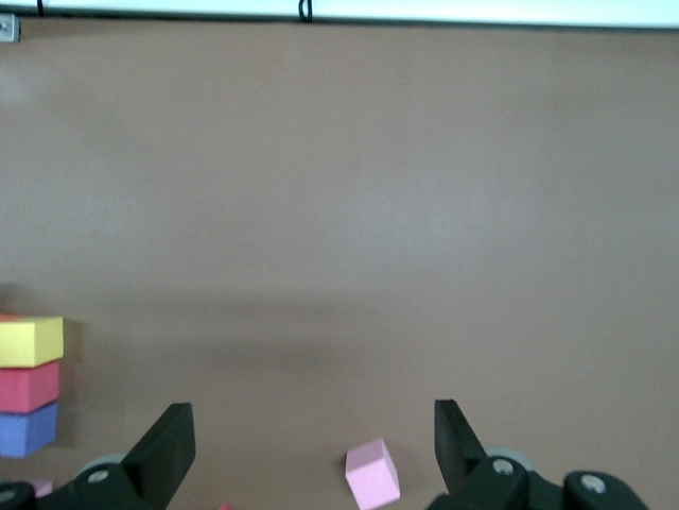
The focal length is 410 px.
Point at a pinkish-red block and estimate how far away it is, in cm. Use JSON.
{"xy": [27, 388], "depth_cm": 59.2}
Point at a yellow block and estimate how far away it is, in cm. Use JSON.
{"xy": [32, 340], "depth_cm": 59.3}
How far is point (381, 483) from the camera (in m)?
0.581
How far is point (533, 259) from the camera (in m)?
0.622
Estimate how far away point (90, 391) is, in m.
0.654
